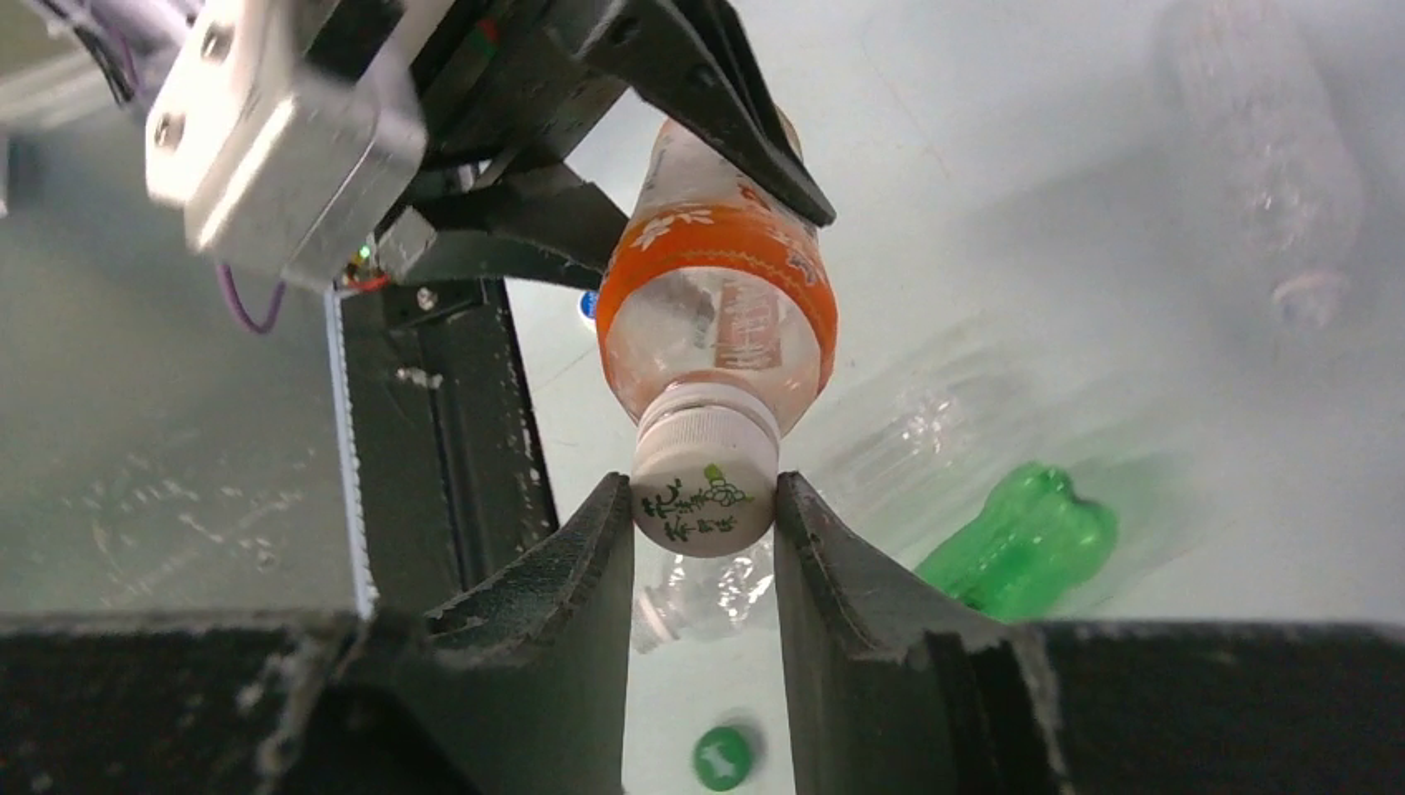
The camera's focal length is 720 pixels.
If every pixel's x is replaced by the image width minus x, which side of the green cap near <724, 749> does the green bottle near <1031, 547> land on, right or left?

Left.

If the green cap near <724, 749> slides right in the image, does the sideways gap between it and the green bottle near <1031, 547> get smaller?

Yes.

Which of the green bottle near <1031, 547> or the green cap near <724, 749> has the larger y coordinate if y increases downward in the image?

The green cap.

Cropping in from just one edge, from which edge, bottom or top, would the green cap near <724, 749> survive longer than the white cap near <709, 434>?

Top.

